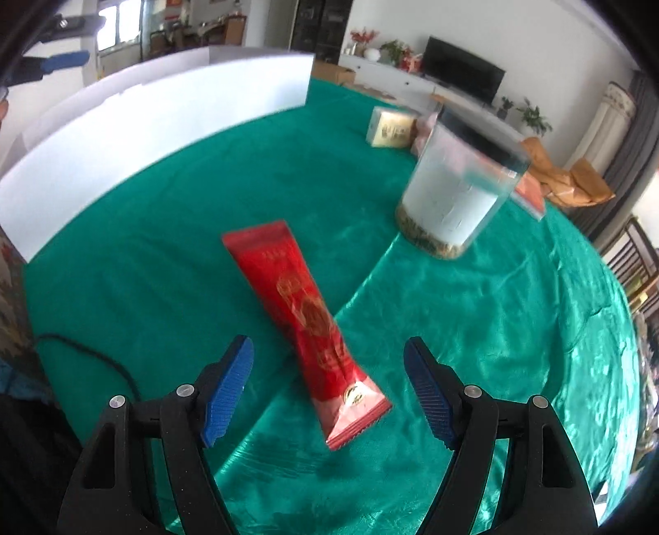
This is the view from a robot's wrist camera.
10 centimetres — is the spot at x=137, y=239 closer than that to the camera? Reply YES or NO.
NO

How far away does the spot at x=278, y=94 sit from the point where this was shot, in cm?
32

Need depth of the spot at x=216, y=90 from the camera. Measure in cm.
24

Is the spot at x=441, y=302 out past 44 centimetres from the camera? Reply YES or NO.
NO

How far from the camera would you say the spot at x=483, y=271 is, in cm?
22

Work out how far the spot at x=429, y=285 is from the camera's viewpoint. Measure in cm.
20

